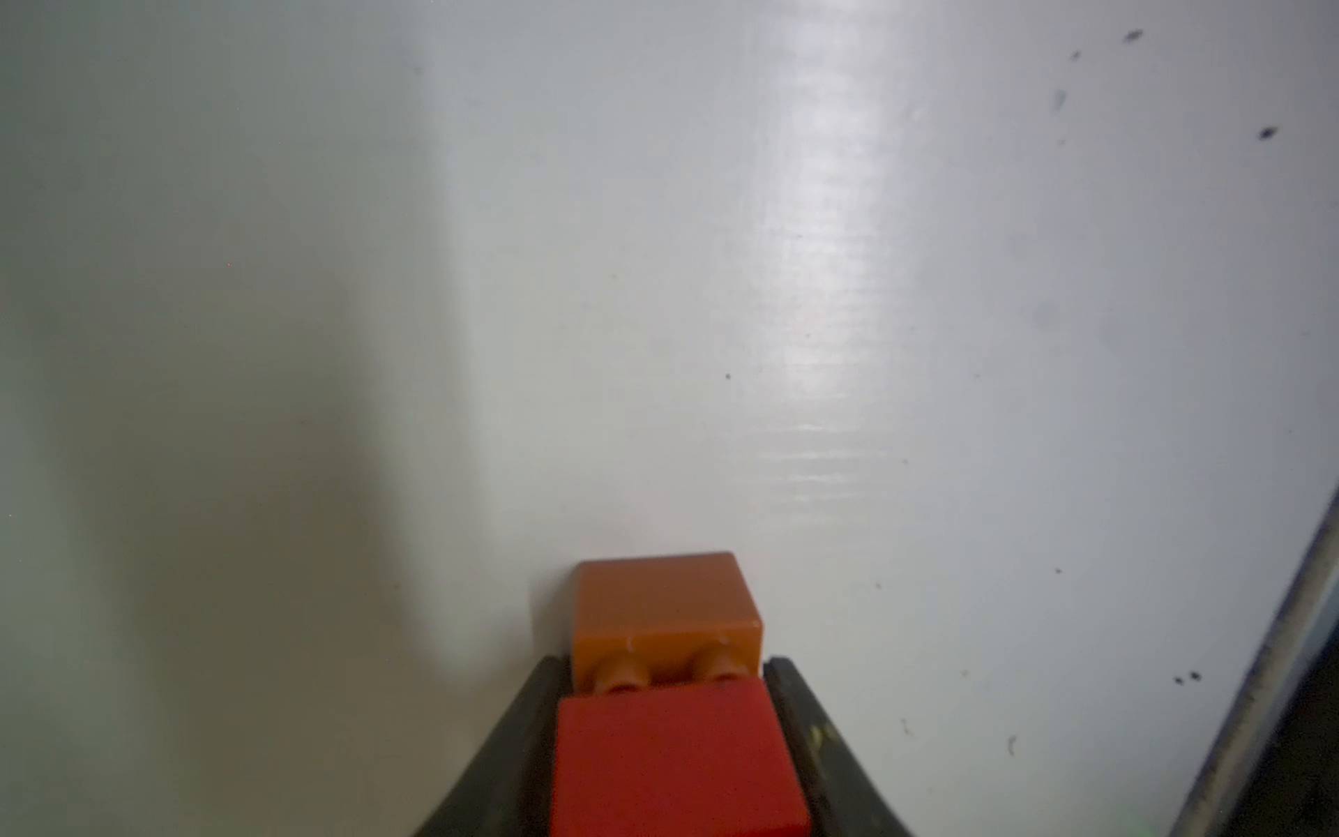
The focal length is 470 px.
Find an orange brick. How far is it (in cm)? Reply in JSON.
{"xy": [662, 608], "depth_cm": 8.0}
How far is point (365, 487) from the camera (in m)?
0.08
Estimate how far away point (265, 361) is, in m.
0.07
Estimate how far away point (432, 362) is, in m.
0.07
